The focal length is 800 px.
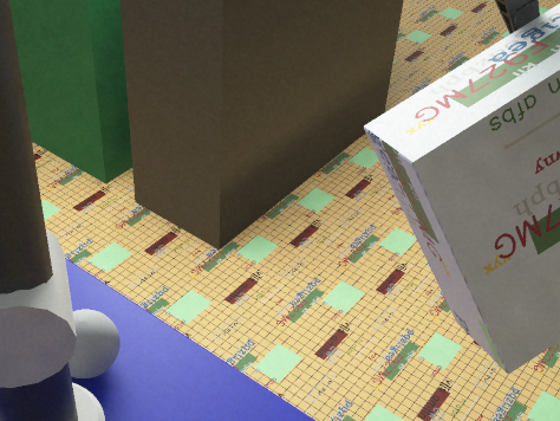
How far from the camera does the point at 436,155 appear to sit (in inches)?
15.71

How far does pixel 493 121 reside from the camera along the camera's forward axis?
0.40m

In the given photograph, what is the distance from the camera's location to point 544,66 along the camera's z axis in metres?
0.41

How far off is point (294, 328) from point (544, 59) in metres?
1.14

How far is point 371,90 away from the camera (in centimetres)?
195.0

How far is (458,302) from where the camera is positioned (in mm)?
482

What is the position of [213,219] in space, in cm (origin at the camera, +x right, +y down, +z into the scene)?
(-13.6, 1.8, 162.3)

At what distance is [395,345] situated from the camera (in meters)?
1.50

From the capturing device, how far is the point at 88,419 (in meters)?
0.49

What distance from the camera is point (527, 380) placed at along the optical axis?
145.2cm

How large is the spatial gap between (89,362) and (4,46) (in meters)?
0.27

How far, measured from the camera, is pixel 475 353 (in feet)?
4.90

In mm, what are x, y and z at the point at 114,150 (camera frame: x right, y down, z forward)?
(-371, -133, 1784)

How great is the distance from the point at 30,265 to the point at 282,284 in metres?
1.24

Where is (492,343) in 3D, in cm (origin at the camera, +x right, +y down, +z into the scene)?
(12.3, 7.7, 46.4)
